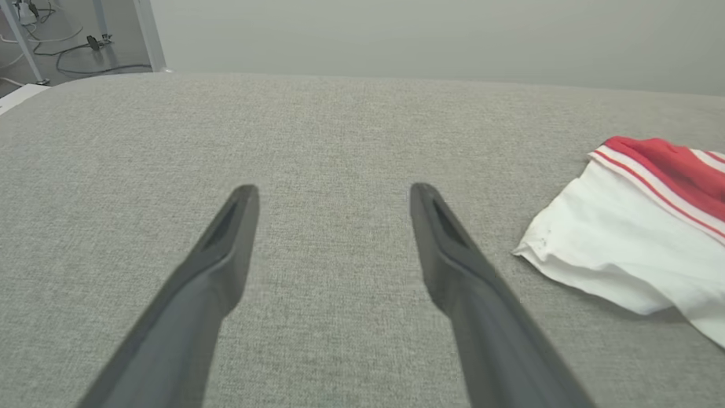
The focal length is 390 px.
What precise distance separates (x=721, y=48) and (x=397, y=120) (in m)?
0.59

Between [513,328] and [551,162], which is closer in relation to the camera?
[513,328]

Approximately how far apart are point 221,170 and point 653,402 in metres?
0.25

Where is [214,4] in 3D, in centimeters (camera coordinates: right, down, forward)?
(-22.9, -31.1, 54.8)

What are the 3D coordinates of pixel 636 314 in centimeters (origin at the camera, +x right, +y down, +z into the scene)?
(13.2, 5.3, 20.1)

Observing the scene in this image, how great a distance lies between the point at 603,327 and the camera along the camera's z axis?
195 mm

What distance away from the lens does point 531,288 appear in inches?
8.13

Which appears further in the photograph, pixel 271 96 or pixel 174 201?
pixel 271 96

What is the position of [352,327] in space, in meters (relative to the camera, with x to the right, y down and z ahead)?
(-0.005, 0.057, 0.184)

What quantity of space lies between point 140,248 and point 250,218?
14.9cm

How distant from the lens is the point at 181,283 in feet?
0.23

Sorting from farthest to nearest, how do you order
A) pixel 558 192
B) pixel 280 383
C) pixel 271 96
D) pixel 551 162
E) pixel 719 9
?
pixel 719 9, pixel 271 96, pixel 551 162, pixel 558 192, pixel 280 383

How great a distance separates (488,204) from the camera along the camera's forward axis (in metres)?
0.25

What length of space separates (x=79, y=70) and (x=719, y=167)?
1.53 metres

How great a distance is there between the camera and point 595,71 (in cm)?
61.3

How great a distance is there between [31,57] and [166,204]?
1249 millimetres

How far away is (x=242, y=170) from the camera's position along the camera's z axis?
25.4cm

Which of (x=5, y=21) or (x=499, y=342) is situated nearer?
(x=499, y=342)

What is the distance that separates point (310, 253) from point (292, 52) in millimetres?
485

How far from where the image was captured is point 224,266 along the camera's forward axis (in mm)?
76

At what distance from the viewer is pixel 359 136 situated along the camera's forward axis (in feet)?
0.96

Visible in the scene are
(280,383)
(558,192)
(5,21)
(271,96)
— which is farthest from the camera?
(5,21)

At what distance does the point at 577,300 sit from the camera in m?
0.20
